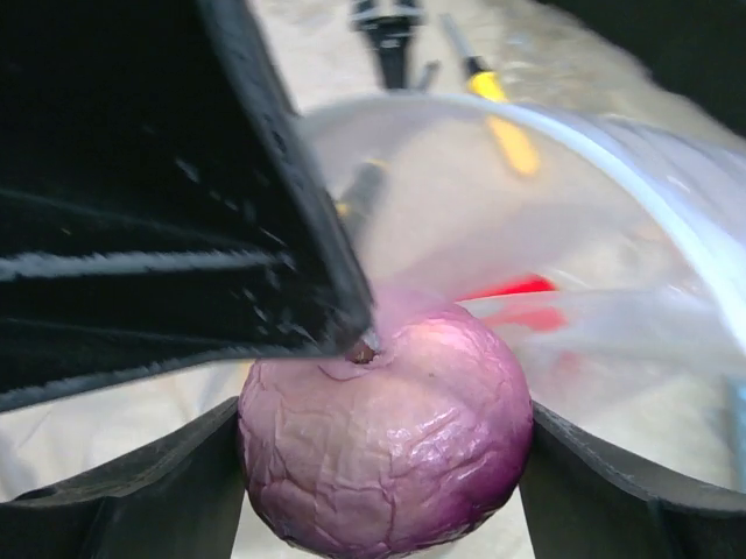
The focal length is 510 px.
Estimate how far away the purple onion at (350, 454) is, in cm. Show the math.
Physical size ≈ 6.9 cm
Edge pixels: (253, 507), (517, 363)
Apparent size = √((517 − 253)² + (507 − 363)²) = 301 px
Depth = focal length × physical size / apparent size = 510 × 6.9 / 301 = 11.7 cm
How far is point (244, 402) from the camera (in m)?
0.118
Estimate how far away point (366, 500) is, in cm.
10.3
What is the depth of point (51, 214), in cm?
5.6
